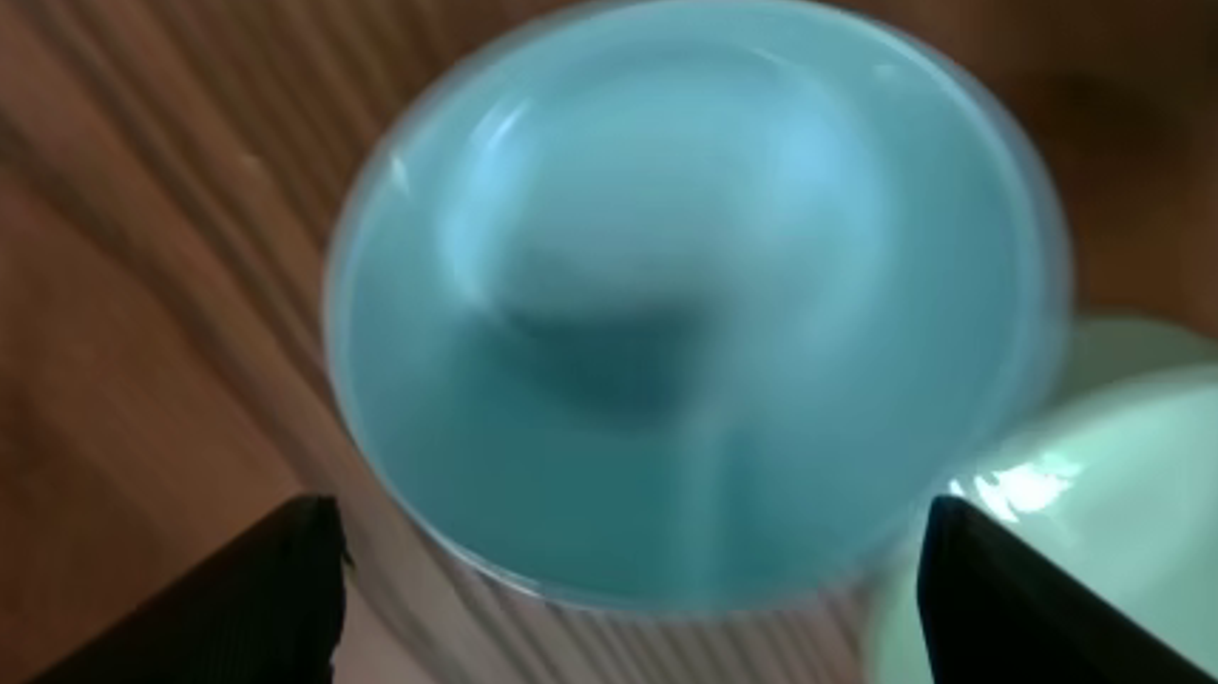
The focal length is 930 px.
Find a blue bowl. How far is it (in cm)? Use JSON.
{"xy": [694, 296], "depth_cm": 20.3}
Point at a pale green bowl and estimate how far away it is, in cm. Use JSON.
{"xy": [1205, 526], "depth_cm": 23.5}
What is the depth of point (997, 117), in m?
0.194
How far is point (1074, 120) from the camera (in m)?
0.196
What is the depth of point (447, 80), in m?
0.182
